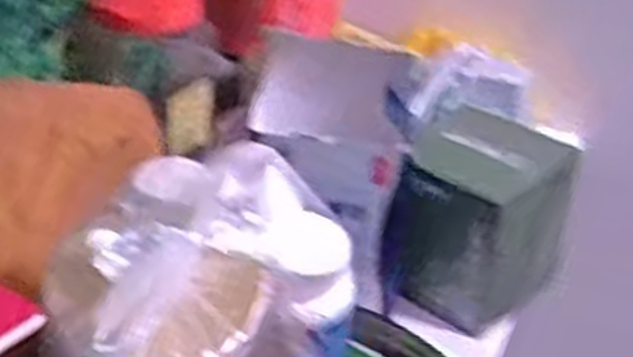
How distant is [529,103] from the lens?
98.1 cm

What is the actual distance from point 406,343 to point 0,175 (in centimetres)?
27.5

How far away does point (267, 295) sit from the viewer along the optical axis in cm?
49.9

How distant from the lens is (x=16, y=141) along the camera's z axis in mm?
618

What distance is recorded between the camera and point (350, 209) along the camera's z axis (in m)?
0.755

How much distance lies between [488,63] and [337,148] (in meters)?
0.246

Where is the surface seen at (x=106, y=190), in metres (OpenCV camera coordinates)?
(-0.134, 0.008, 0.679)

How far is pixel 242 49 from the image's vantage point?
1.047m

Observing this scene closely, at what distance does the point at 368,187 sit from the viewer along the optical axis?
74.1 cm

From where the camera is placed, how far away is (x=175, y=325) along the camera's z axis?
465 millimetres

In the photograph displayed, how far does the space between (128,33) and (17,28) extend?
9.6 centimetres

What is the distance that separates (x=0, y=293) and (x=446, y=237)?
1.457ft

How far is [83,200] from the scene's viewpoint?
66.1 centimetres

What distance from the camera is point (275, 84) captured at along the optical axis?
2.471ft

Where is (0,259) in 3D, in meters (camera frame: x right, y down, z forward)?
(-0.186, 0.048, 0.618)

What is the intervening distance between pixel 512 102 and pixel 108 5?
14.00 inches

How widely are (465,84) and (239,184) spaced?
43.7cm

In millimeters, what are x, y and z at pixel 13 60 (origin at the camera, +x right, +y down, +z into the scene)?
(-242, -95, 835)
